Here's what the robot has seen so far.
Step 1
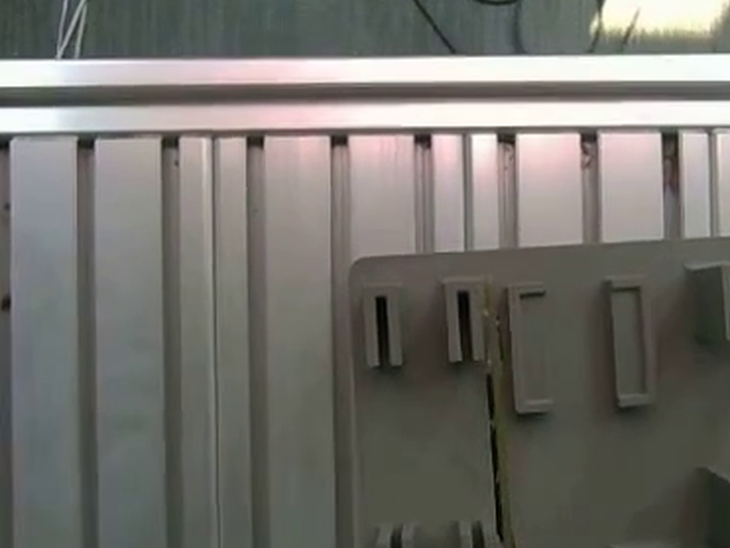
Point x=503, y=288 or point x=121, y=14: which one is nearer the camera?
Point x=503, y=288
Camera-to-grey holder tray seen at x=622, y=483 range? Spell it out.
Thirty-five centimetres
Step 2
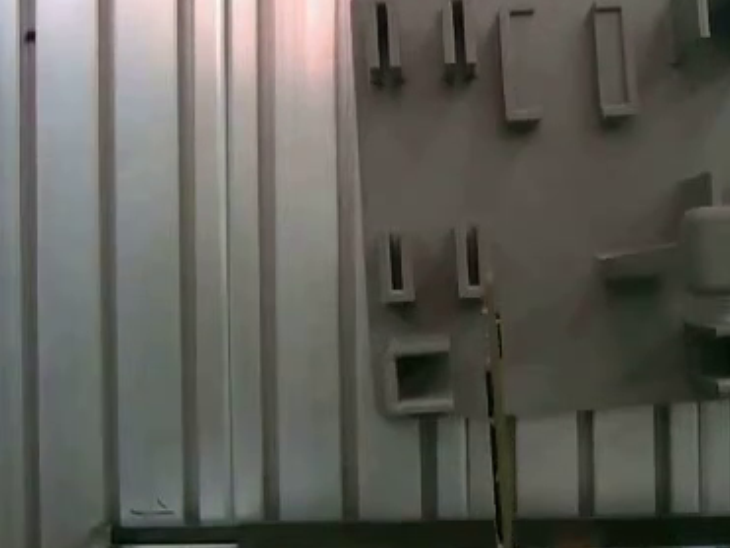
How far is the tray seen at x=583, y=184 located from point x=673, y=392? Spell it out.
Eleven centimetres
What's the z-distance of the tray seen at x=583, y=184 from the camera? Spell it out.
Thirty-eight centimetres
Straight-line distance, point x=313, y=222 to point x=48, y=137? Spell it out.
Fourteen centimetres
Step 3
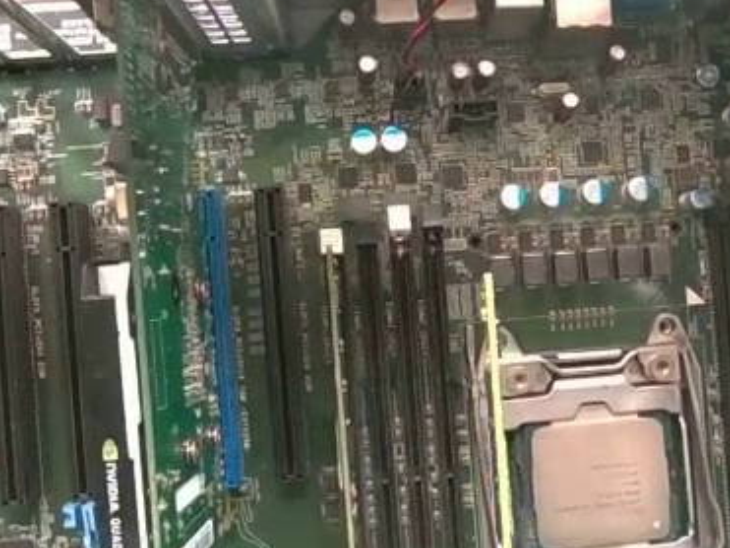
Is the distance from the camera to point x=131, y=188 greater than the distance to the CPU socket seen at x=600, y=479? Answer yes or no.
No
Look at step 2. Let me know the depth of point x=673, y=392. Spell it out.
Thirty-seven centimetres
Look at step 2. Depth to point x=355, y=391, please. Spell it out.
Thirty-nine centimetres
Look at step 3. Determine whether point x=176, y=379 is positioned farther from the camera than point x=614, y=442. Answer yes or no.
No
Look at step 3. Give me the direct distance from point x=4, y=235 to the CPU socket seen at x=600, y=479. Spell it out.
Twenty centimetres
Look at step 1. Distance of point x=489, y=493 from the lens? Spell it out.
Thirty-five centimetres
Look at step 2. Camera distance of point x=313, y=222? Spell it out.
Forty centimetres
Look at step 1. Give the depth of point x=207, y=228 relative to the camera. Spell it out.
Thirty-eight centimetres
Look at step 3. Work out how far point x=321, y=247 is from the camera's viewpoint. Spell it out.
Twenty-three centimetres
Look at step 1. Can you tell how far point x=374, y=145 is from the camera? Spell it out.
Thirty-seven centimetres
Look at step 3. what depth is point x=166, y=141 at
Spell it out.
Twenty-one centimetres
